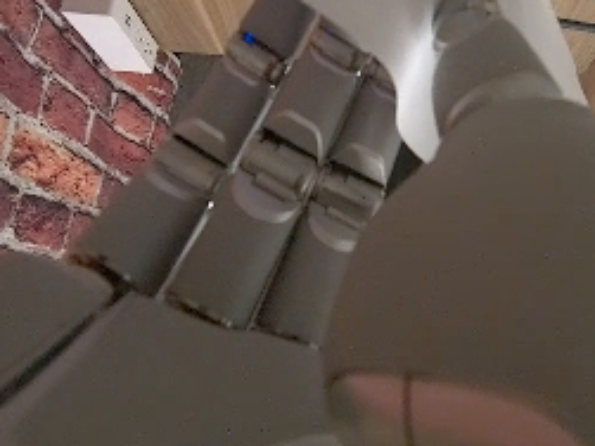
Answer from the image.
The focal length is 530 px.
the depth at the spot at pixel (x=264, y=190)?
10.7 centimetres
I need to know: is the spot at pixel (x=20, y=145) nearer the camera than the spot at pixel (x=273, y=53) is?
no
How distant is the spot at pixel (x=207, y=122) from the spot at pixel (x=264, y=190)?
1.8 centimetres
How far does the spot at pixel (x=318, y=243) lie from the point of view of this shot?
10.9 centimetres
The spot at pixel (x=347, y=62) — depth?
11.8 centimetres
